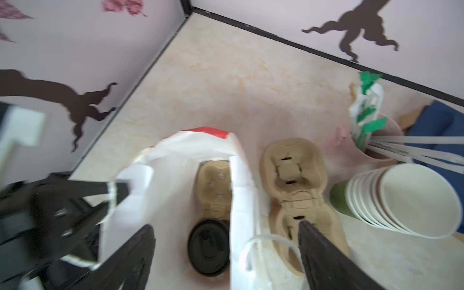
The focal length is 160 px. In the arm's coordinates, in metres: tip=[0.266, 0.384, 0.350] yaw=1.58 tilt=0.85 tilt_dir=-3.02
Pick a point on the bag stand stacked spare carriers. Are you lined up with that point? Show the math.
Bag stand stacked spare carriers: at (294, 175)
Going straight down, the gripper lands at: (238, 220)
Gap right in the picture: about 0.110 m
Gap up in the picture: about 0.072 m
Picture right, in the arm's axes = (cos(yaw), sin(yaw)) = (cos(1.58), sin(1.58)) = (-0.009, 1.000)
Picture up, in the arm's axes = (-sin(yaw), cos(yaw)) = (-1.000, -0.009)
Move = gap right * picture right + gap up * picture up = 0.110 * (-0.009, 1.000) + 0.072 * (-1.000, -0.009) = (-0.073, 0.109) m
New position = tip + move = (0.266, 0.384) + (-0.073, 0.109) = (0.193, 0.493) m
Distance to move = sqrt((-0.073)^2 + 0.109^2) = 0.131 m
Lined up (within 0.02 m)? 0.131 >= 0.02, so no
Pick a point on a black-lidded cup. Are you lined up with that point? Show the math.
Black-lidded cup: at (208, 247)
Going straight down, the gripper lands at: (238, 220)
Gap right in the picture: about -0.065 m
Gap up in the picture: about -0.051 m
Picture right, in the arm's axes = (cos(yaw), sin(yaw)) = (cos(1.58), sin(1.58)) = (-0.009, 1.000)
Picture up, in the arm's axes = (-sin(yaw), cos(yaw)) = (-1.000, -0.009)
Move = gap right * picture right + gap up * picture up = -0.065 * (-0.009, 1.000) + (-0.051) * (-1.000, -0.009) = (0.052, -0.065) m
New position = tip + move = (0.266, 0.384) + (0.052, -0.065) = (0.318, 0.319) m
Distance to move = sqrt(0.052^2 + (-0.065)^2) = 0.083 m
Lined up (within 0.02 m)? 0.083 >= 0.02, so no
